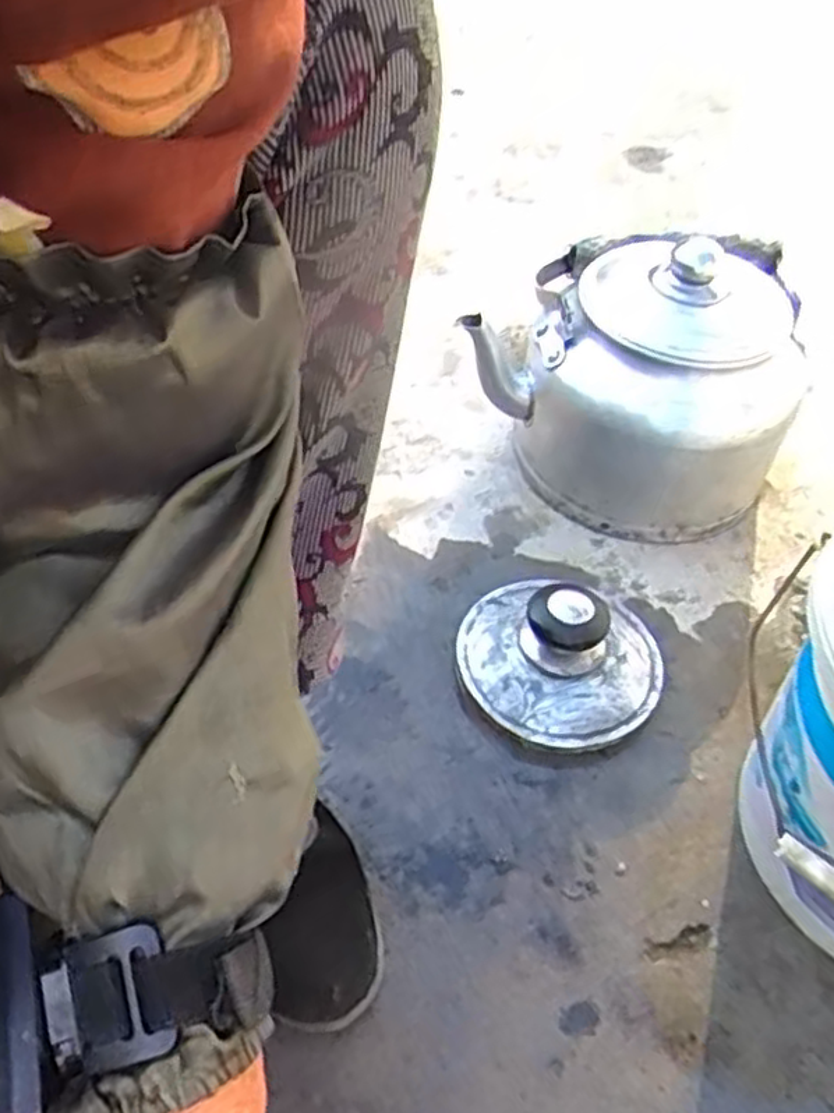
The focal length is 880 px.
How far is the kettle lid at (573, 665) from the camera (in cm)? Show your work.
Edges: (456, 665), (664, 666)
Actual size: about 13.8 cm
Size in the image = sqrt((664 - 456)^2 + (666 - 665)^2) = 208 px
Distance = focal length * actual size / size in the image = 880 * 13.8 / 208 = 58.4 cm
